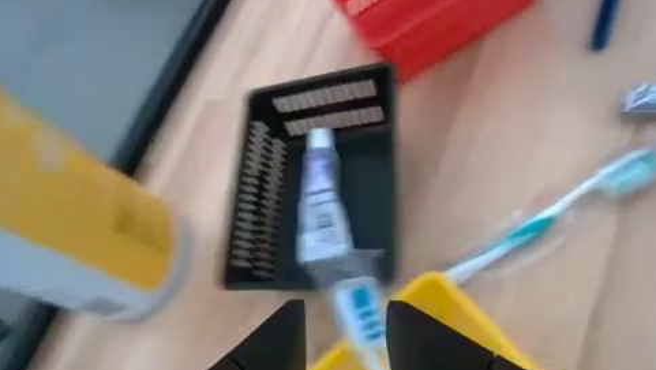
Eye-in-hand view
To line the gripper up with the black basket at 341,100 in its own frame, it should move 14 mm right and 46 mm up.
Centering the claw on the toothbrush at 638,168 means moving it 179 mm right and 12 mm up.
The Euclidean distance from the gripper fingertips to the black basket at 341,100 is 248 mm.
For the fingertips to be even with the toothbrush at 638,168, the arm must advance 155 mm.
